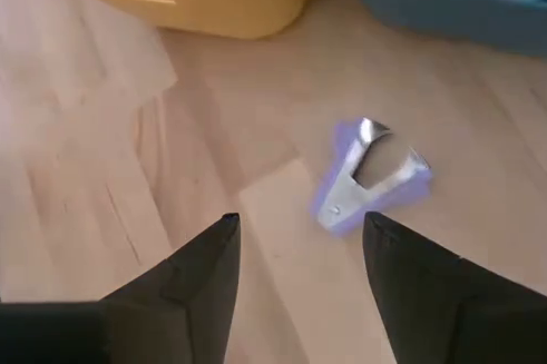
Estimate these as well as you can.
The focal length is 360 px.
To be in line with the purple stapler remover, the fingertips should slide 2.4 centimeters to the right.
